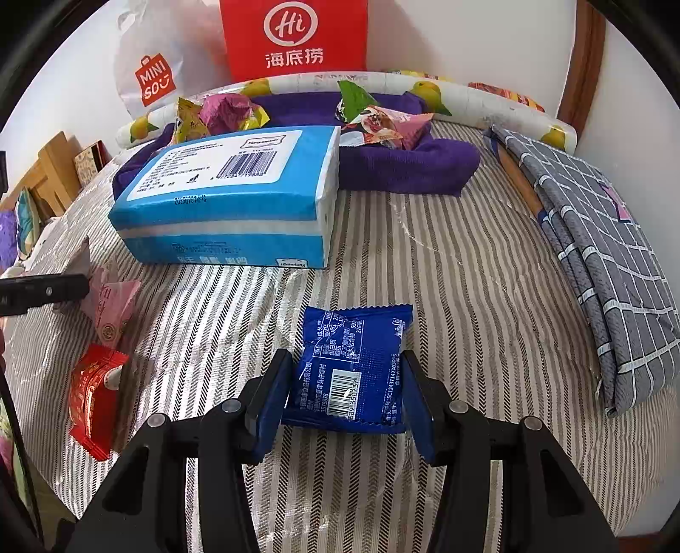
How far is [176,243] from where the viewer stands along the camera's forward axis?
5.57 inches

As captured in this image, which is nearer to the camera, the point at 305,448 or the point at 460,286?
the point at 305,448

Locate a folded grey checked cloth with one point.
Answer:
[595,255]

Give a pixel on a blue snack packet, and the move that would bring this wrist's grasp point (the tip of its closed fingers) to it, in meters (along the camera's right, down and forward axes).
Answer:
(353, 365), offset (0.002, -0.005, -0.023)

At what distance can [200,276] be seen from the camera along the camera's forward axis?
15.6 cm

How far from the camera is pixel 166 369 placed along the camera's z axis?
4.69 inches

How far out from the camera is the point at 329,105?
11.76 inches

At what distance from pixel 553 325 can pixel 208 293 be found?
9.01 inches

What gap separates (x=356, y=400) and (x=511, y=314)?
112 mm

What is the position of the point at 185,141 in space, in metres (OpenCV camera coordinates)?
(-0.148, -0.137, 0.180)

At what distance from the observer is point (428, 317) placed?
5.54 inches

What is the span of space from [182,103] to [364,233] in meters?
0.208

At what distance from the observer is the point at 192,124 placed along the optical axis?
17.6cm

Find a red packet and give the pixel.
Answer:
(96, 391)

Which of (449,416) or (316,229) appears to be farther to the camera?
(316,229)

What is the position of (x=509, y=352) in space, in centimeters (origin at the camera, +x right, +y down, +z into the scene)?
(9.5, 3.7, 12.7)

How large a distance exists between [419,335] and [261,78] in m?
0.402

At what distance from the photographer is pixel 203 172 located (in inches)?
4.88

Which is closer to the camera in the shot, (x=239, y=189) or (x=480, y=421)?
(x=480, y=421)

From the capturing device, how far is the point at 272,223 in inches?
4.96
